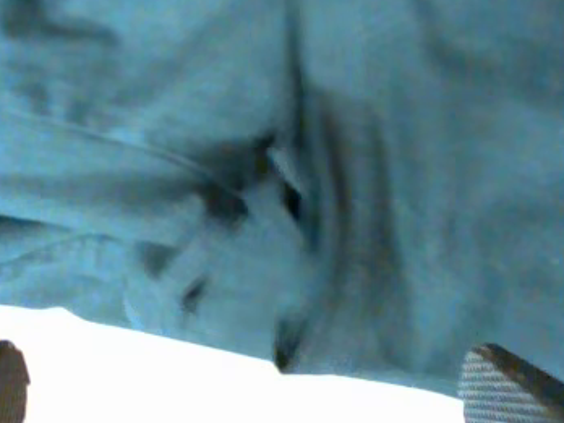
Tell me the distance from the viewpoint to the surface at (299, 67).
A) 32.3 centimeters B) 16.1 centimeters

B)

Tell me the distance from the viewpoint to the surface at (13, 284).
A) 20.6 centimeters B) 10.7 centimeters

A)

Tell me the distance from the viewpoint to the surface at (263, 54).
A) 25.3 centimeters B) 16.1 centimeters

B)

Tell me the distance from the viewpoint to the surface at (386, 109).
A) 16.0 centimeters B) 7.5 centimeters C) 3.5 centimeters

A)

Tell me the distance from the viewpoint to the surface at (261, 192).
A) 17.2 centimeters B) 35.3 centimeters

A)

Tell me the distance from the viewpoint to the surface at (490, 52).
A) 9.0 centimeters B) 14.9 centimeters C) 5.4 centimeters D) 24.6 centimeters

B)

